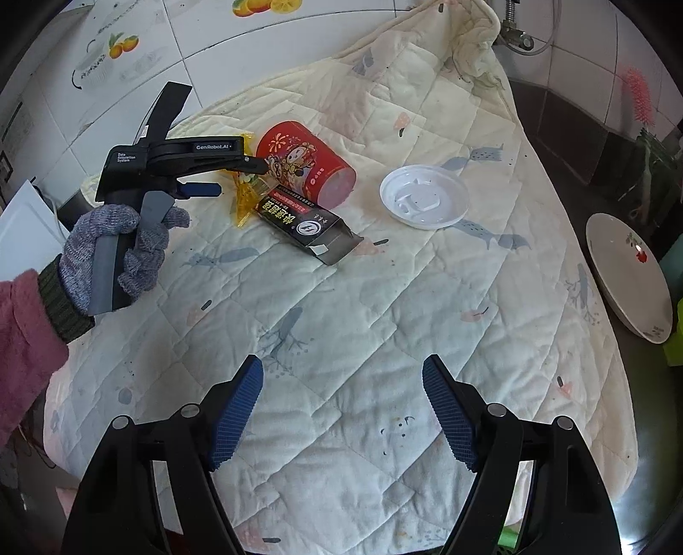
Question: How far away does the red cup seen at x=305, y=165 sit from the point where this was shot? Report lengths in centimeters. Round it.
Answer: 24 centimeters

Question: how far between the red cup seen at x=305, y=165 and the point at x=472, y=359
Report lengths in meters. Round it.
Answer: 0.23 meters

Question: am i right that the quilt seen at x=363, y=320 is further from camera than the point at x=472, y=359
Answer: Yes

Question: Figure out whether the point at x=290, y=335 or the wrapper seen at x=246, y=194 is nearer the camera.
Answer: The point at x=290, y=335

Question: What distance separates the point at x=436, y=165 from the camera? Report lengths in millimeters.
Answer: 274 millimeters

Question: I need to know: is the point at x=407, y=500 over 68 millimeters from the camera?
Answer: Yes

